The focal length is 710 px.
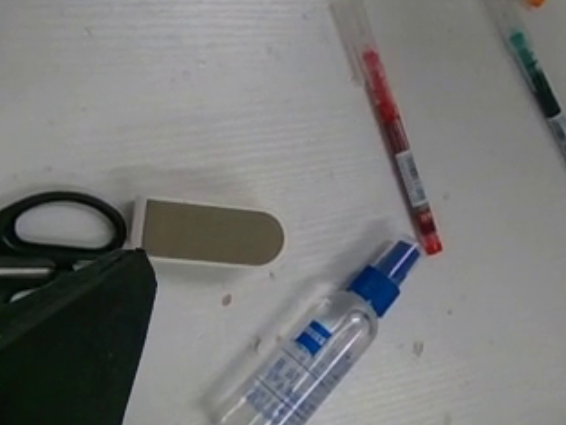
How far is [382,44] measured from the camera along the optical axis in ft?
1.19

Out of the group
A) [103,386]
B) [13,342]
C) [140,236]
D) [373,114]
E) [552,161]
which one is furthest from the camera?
[552,161]

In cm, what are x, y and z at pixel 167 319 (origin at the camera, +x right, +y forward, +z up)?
(-5.2, 33.7, -4.9)

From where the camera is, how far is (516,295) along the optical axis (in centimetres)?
39.5

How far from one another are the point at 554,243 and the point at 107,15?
27.0 centimetres

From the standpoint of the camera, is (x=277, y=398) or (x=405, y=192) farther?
(x=405, y=192)

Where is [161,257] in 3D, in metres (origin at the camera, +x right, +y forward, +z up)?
(-0.049, 0.304, -0.018)

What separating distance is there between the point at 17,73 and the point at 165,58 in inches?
2.40

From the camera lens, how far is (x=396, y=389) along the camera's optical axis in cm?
37.5

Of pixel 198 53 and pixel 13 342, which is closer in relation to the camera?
pixel 13 342

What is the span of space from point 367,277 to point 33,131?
16.3cm

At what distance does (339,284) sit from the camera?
1.187 feet

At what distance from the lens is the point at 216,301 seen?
1.128ft

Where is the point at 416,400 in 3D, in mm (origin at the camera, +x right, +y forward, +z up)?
(72, 379, -102)

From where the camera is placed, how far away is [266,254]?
12.16 inches

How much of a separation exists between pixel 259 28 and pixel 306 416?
0.18 metres

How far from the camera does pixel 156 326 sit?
336 mm

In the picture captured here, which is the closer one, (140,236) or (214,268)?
(140,236)

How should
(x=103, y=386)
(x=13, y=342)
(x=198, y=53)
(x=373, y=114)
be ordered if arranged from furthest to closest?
(x=373, y=114) > (x=198, y=53) > (x=103, y=386) > (x=13, y=342)

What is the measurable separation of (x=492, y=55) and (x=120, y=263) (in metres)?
0.30

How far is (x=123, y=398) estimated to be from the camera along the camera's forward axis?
142 millimetres

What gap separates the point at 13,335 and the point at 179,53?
0.804 ft

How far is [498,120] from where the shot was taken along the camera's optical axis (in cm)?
38.5
